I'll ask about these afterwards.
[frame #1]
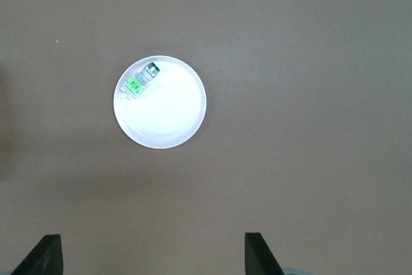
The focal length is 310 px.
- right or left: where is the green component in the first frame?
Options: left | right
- left
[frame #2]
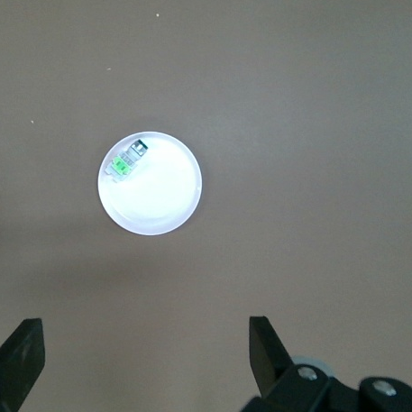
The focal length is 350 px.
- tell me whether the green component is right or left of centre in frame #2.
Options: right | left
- left
